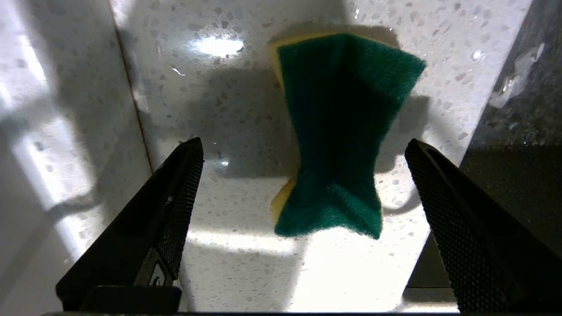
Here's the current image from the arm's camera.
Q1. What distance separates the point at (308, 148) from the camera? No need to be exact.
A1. 0.12 meters

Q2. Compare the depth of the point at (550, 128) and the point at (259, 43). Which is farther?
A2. The point at (550, 128)

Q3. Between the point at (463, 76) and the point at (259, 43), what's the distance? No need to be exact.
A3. 0.08 meters

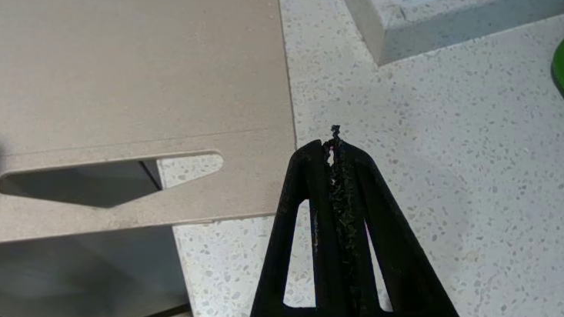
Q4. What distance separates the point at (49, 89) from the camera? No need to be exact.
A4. 0.37 meters

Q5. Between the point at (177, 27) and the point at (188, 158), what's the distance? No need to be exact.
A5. 0.11 meters

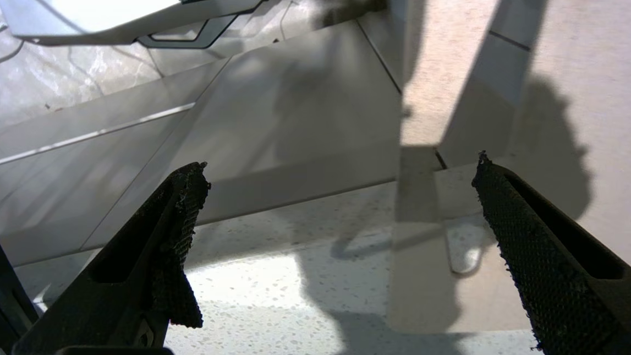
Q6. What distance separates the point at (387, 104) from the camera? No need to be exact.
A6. 0.38 meters

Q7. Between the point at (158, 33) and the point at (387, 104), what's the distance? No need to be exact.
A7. 0.52 meters

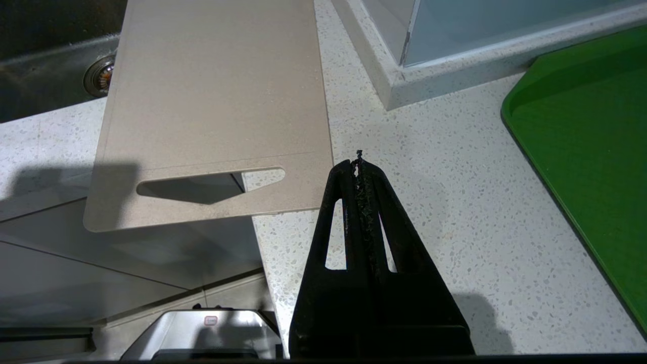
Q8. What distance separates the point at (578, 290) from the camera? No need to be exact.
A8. 0.30 meters

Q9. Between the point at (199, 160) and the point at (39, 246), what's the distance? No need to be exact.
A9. 0.29 meters

